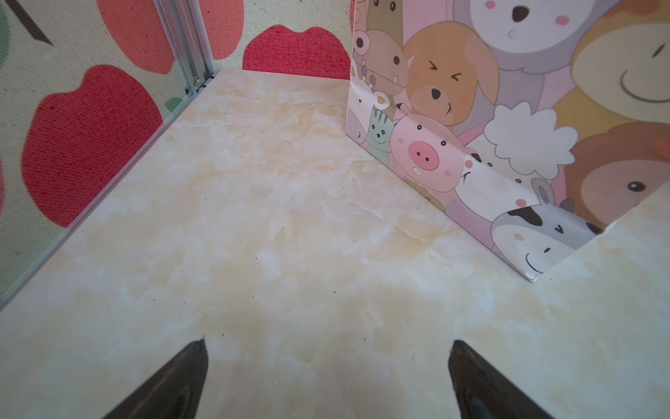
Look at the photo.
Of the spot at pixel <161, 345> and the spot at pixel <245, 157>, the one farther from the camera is the spot at pixel <245, 157>.
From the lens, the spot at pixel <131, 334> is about 14.6 centimetres away.
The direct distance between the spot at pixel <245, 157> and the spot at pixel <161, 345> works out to 16.4 centimetres.
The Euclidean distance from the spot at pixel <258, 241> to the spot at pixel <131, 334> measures 9.0 centimetres.
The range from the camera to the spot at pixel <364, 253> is 19.1 centimetres.
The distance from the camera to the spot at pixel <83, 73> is 24.3 centimetres.
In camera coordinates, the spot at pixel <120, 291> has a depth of 16.1 centimetres.
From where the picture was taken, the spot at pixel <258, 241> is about 19.1 centimetres away.
